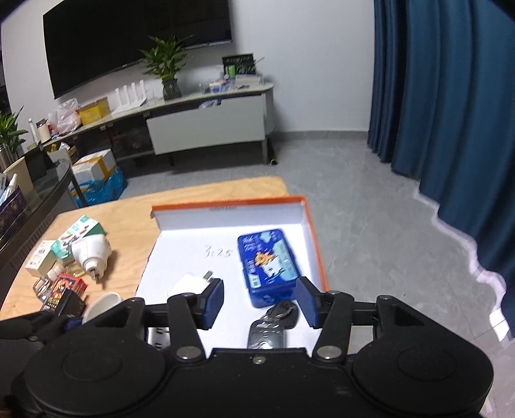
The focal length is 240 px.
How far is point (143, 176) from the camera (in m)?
1.391
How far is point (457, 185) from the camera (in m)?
0.738
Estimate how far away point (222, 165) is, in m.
1.387
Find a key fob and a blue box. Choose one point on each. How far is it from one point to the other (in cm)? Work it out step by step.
Key fob: at (290, 320), depth ≈ 23.4 cm
Blue box: at (270, 270), depth ≈ 25.4 cm
Gap across the image ≈ 5.4 cm
Depth gap = 25.4 - 23.4 = 2.0 cm
Total distance = √(gap across the image² + depth gap²) = √(5.4² + 2.0²) = 5.8 cm
